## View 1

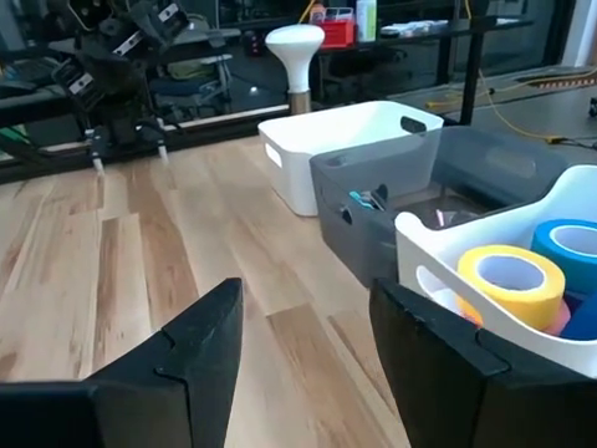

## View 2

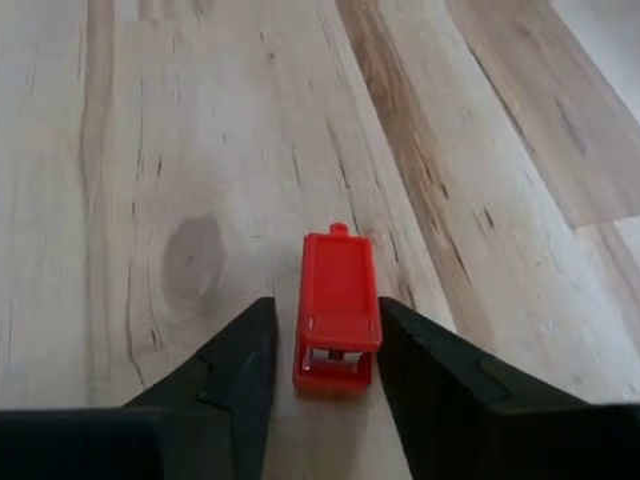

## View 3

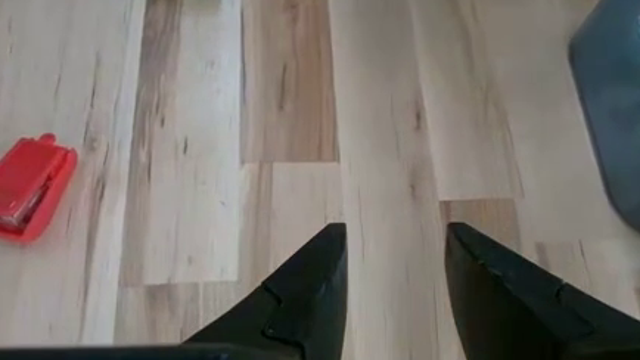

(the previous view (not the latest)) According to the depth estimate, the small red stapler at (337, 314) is 3.5 inches from the camera.
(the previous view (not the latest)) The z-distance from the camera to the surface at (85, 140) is 5.3 inches.
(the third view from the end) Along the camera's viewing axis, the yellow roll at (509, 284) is 10.5 inches out.
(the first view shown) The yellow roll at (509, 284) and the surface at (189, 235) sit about 12.1 inches from each other.
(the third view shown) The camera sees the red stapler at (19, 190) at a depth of 6.8 inches.
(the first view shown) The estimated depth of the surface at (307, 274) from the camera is 14.4 inches.
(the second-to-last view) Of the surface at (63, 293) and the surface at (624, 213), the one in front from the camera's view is the surface at (63, 293).
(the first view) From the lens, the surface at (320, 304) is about 12.9 inches away.
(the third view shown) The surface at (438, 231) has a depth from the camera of 8.2 inches.
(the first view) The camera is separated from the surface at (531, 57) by 182.2 inches.
